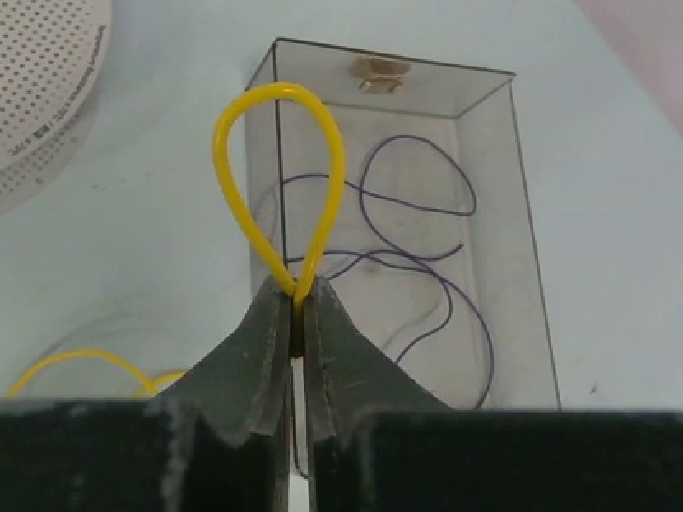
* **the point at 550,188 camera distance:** 0.483m
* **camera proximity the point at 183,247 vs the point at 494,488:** the point at 494,488
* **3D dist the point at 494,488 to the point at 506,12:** 0.531m
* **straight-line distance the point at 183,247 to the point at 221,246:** 0.022m
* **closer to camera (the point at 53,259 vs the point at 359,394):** the point at 359,394
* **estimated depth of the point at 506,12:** 0.507m
